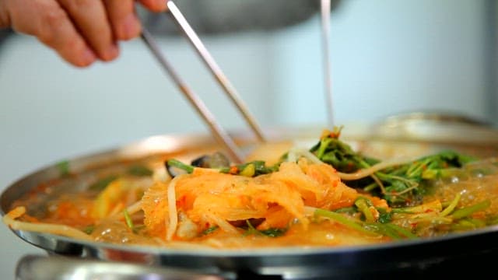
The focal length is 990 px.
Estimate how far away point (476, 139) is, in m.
0.653
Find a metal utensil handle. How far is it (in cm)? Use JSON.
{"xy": [194, 99], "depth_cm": 61.5}
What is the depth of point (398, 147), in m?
0.676
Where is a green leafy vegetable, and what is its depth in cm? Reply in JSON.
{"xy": [387, 177], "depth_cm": 53.1}
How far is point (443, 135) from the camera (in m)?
0.676
